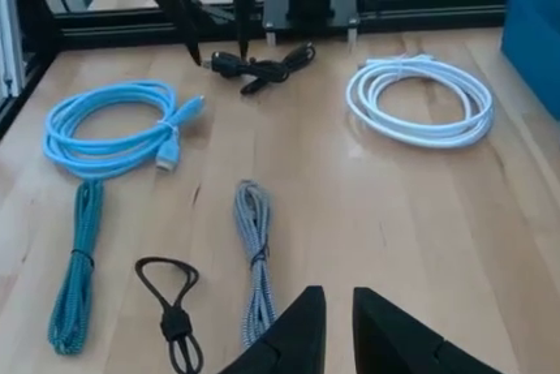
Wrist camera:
Seen from the hand camera, aiming at the blue bin located at <556, 44> calls for a shift up.
From the hand's current position, the blue bin located at <556, 44> is to the right.
